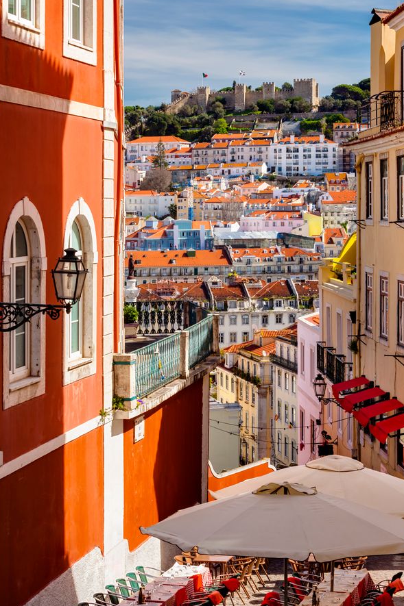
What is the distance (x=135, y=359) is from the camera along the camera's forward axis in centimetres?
1087

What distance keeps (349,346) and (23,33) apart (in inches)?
524

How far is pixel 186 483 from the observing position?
13900 mm

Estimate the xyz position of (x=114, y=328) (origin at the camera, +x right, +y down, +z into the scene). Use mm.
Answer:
(-890, 259, 10831)

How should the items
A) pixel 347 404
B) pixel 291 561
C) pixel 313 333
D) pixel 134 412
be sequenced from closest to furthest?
pixel 134 412 → pixel 291 561 → pixel 347 404 → pixel 313 333

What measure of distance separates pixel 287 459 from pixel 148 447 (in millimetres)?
36942

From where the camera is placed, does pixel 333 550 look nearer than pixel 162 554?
Yes

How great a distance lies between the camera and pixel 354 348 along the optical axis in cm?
2014

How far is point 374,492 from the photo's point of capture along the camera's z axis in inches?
361

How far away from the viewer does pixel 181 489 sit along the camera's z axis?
44.7 feet

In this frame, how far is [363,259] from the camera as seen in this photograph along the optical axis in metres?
19.8

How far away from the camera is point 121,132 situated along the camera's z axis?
10.9 metres

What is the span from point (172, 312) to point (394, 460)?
5012 millimetres

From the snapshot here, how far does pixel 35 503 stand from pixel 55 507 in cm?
53

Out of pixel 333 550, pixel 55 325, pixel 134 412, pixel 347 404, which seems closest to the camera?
pixel 333 550

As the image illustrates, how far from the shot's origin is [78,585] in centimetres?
974

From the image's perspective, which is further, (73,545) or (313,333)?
(313,333)

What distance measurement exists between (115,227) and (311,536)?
14.2 feet

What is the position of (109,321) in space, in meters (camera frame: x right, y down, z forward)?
(-0.92, 0.18, 10.53)

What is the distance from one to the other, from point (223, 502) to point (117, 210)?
3660 millimetres

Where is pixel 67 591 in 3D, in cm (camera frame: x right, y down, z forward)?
(-119, 257, 943)

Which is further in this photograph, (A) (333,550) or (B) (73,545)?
(B) (73,545)

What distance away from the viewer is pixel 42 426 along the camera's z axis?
28.9ft
